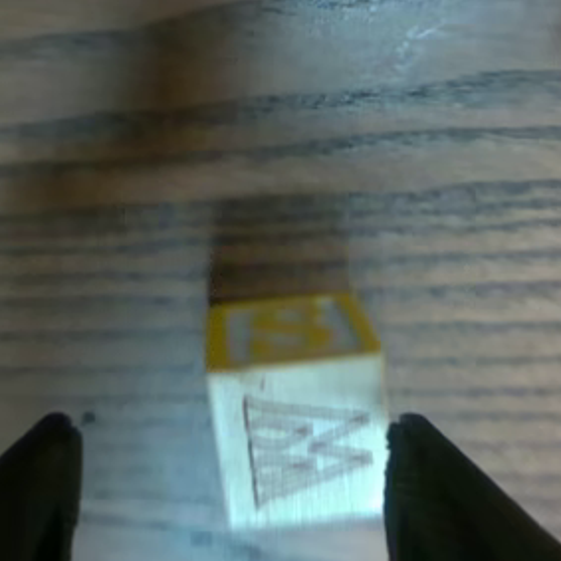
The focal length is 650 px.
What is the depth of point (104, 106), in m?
0.122
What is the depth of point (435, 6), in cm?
11.7
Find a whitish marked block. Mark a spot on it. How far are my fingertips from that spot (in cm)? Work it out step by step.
Where the fingertips would meet: pixel (218, 452), depth ≈ 9.5 cm
Whitish marked block: pixel (290, 347), depth ≈ 10.1 cm
Ahead = object depth - fingertip depth = 10.1 - 9.5 = 0.6 cm
Right of the fingertips ≈ 1.1 cm
Down from the fingertips ≈ -1.4 cm
Straight-line distance = sqrt(ahead^2 + right^2 + down^2) = sqrt(0.6^2 + 1.1^2 + (-1.4)^2) = 1.9 cm
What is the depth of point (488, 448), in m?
0.139
